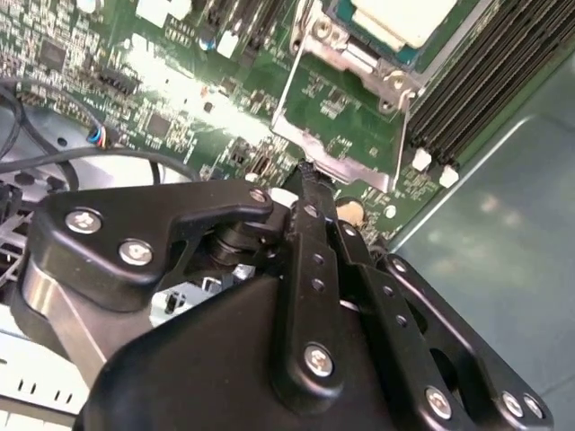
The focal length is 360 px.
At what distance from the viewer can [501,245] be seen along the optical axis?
0.552ft

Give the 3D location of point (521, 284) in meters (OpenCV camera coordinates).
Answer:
(0.123, 0.037, 0.183)

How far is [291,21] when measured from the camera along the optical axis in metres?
0.167

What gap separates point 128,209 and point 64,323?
2.6 centimetres

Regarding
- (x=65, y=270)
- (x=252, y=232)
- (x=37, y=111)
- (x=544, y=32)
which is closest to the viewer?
(x=65, y=270)

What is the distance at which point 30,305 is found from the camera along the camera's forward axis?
0.072 meters

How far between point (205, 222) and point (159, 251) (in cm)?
2.3

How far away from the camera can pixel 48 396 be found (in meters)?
0.193

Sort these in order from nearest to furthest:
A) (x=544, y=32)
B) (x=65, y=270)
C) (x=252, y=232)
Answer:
(x=65, y=270) → (x=252, y=232) → (x=544, y=32)

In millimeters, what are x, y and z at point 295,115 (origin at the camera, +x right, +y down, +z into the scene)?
(5, -53, 193)

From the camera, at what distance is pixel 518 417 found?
7.7cm

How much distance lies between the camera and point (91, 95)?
0.186m

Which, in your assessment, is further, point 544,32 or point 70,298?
point 544,32

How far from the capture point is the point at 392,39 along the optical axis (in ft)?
0.544

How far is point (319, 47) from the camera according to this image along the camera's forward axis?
0.565ft

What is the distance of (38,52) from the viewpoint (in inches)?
6.85

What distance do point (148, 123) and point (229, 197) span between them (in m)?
0.114

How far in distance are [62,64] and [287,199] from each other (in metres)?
0.138

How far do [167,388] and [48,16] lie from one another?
0.188m

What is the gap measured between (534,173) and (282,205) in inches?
4.96

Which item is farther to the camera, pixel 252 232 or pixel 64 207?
pixel 252 232

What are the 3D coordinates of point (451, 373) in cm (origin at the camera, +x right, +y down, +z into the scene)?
(4.5, 4.4, 9.6)

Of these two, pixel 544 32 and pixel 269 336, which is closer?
pixel 269 336
